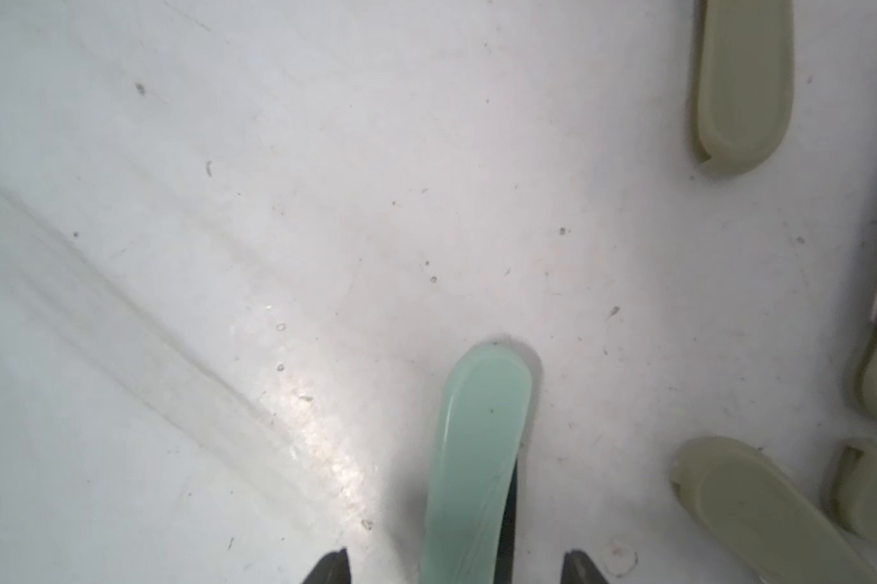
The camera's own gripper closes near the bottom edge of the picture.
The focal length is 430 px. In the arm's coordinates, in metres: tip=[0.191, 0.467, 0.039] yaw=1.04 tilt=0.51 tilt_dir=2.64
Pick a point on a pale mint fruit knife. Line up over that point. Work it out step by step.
Pale mint fruit knife: at (485, 406)
Spot straight below the gripper: (458, 549)
Offset right in the image ~ 0.006 m
Offset up in the image ~ 0.033 m
Image right, in the arm's axes = (cos(yaw), sin(yaw)) = (cos(1.04), sin(1.04)) = (0.506, 0.862)
Image up, in the arm's axes = (-sin(yaw), cos(yaw)) = (-0.862, 0.506)
Move = offset right * image right + offset up * image up = 0.006 * (0.506, 0.862) + 0.033 * (-0.862, 0.506) = (-0.025, 0.022) m
New position = tip + move = (0.191, 0.467) + (-0.025, 0.022) = (0.166, 0.489) m
Distance to move = sqrt((-0.025)**2 + 0.022**2) = 0.033 m
Lined up already (within 0.02 m)? 0.033 >= 0.02, so no
